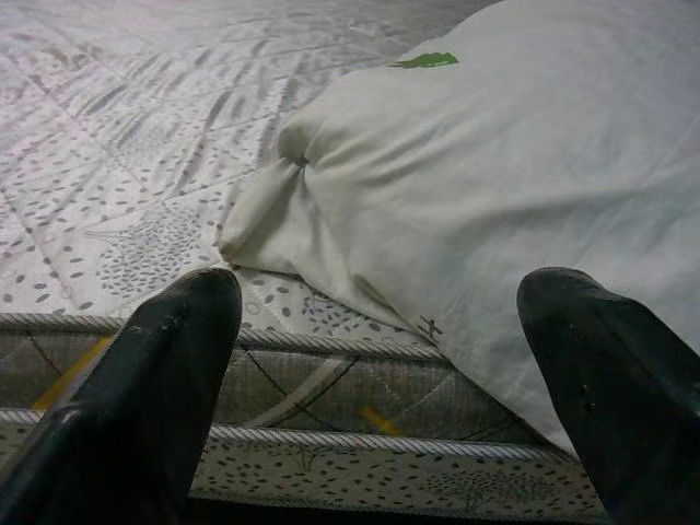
Question: For this image, determine the depth of the spot at (655, 139).
A) 415 mm B) 235 mm C) 133 mm D) 733 mm
Answer: B

Question: Compared with the spot at (422, 112), is the spot at (176, 304) farther from the camera?
A) Yes B) No
Answer: B

Question: What is the depth value of the spot at (195, 49)?
A) 705 mm B) 1114 mm
Answer: A

Question: How do the spot at (50, 114) and the spot at (275, 478) compare, which is closer to the camera?
A) the spot at (50, 114) B) the spot at (275, 478)
Answer: B

